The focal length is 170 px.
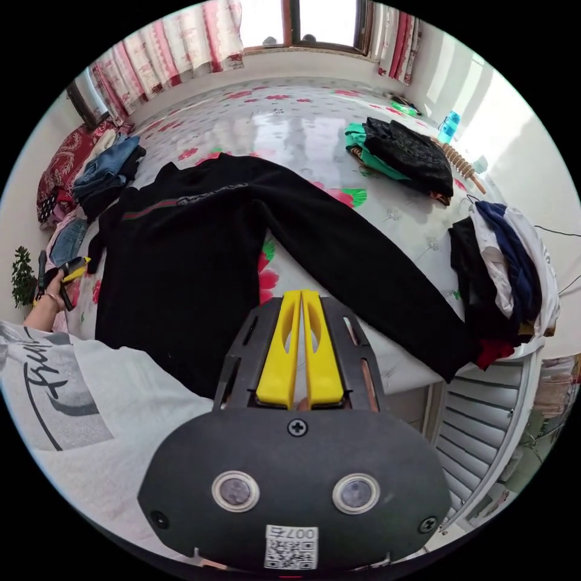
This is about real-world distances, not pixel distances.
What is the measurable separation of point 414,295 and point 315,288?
0.214 meters

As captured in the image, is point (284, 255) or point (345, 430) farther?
point (284, 255)

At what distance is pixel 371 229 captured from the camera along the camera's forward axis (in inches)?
13.34

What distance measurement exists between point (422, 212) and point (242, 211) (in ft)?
1.581

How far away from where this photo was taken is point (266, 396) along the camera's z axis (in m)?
0.059

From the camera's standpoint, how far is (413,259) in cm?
32.4

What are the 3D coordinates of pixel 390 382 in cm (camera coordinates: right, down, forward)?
(19.2, 16.6, 27.4)

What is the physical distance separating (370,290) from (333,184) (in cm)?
29.2

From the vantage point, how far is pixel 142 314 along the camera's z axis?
30.2cm

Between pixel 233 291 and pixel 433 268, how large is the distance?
45.6cm

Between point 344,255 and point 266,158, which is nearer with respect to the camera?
point 344,255

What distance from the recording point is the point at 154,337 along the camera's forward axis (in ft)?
0.958

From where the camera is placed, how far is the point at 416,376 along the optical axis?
27.3 centimetres

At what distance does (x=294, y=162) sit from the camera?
406 millimetres

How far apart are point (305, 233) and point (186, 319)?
30.1cm

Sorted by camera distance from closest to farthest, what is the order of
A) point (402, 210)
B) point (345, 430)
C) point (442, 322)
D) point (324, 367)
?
1. point (345, 430)
2. point (324, 367)
3. point (442, 322)
4. point (402, 210)

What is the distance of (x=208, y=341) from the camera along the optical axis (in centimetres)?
28.9

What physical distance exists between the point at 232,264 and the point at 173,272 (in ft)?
0.468

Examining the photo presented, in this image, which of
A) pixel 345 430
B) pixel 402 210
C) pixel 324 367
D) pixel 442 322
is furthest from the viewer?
pixel 402 210

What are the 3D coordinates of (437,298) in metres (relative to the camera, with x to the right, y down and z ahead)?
(0.327, 0.002, 0.296)

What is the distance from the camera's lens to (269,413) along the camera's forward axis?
0.048 meters

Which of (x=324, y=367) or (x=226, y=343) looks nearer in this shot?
(x=324, y=367)

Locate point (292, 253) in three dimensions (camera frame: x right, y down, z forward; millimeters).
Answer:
(1, -86, 331)
